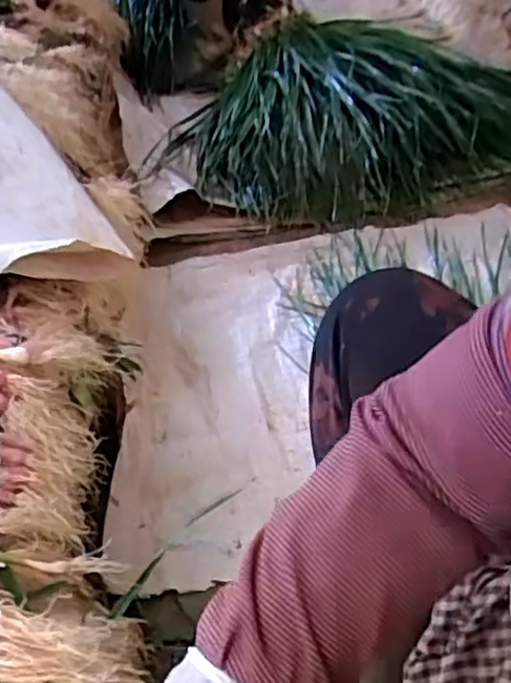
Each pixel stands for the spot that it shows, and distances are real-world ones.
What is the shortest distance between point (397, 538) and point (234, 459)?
554 millimetres

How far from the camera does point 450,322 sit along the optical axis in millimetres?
506

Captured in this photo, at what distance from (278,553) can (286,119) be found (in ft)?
3.04

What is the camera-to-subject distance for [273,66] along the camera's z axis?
1.20 meters

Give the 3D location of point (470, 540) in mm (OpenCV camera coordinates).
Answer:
(101, 93, 338)

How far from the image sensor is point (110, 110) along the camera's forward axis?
4.269 feet

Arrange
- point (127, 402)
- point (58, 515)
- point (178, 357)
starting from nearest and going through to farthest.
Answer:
point (58, 515)
point (127, 402)
point (178, 357)

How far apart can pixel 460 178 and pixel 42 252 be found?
2.437ft

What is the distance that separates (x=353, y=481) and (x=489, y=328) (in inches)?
3.76

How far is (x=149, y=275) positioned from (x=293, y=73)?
413 mm

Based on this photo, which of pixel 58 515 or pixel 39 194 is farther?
pixel 39 194

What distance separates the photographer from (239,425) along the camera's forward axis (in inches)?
36.24

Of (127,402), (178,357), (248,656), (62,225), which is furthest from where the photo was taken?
(178,357)

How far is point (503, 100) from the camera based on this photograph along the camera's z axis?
3.946ft

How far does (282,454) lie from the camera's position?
878 mm

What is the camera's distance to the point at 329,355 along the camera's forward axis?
1.727ft

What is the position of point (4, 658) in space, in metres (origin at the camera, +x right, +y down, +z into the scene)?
(-0.152, 0.191, 0.439)

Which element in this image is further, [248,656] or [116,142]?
[116,142]

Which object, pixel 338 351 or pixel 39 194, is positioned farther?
pixel 39 194

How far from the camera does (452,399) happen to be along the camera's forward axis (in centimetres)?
32.9

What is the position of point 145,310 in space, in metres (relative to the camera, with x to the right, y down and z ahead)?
(-0.156, -0.044, 1.033)

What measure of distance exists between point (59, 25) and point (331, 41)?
443mm

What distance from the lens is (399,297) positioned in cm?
51.9
